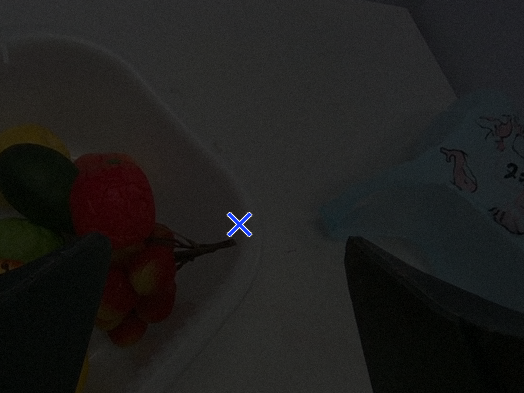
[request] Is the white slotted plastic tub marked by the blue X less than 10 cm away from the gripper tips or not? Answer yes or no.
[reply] no
